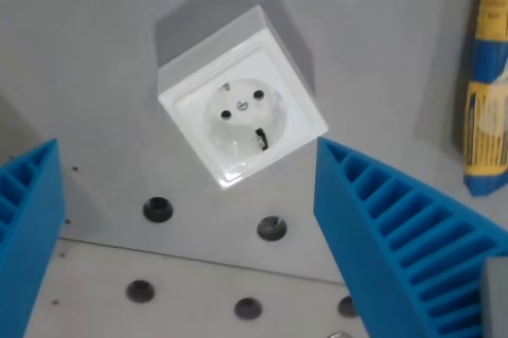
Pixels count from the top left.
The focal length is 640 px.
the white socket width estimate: 0.063 metres
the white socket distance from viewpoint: 0.317 metres
